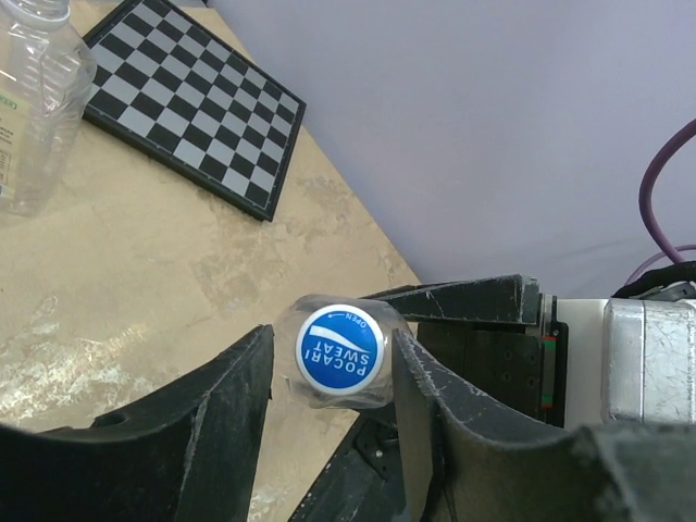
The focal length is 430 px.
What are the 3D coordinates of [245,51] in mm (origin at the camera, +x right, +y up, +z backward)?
(-210, 407, -804)

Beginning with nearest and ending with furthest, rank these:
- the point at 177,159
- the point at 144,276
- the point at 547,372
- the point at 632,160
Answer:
the point at 547,372, the point at 144,276, the point at 177,159, the point at 632,160

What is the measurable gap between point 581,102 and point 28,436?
2.321 ft

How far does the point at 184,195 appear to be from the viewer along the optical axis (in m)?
0.561

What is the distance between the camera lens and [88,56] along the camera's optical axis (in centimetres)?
34.3

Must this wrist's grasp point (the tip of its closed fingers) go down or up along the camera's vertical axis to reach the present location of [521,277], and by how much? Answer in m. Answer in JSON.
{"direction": "up", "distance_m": 0.019}

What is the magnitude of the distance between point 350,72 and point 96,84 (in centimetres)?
40.3

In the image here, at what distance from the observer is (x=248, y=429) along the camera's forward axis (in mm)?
109

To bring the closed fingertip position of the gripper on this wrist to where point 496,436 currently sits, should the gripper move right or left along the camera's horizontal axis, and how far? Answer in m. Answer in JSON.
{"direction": "right", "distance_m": 0.029}

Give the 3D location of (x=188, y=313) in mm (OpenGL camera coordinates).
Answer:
(-193, -57, -491)

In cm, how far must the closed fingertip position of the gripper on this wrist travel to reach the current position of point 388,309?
5.5

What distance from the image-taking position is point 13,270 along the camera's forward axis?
39.6 cm

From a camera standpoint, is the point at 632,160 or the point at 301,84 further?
the point at 301,84

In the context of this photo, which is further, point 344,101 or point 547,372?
point 344,101

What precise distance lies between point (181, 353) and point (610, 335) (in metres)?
0.434

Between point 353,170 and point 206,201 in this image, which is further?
point 353,170

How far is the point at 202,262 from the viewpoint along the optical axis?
53.4 centimetres

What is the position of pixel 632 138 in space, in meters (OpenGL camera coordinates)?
(0.390, 0.177, -0.589)

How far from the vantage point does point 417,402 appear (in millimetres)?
92

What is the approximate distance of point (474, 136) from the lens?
2.261 feet

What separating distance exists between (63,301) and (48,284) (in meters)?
0.022

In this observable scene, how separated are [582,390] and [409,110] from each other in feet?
2.086

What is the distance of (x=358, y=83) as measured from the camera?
74.8 cm

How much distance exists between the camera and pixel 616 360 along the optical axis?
0.436 feet

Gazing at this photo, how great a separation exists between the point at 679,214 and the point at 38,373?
0.798m

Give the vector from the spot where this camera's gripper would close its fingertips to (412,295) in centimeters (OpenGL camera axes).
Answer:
(3.7, 0.9, -6.5)

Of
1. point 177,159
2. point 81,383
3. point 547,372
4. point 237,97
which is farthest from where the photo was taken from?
point 237,97
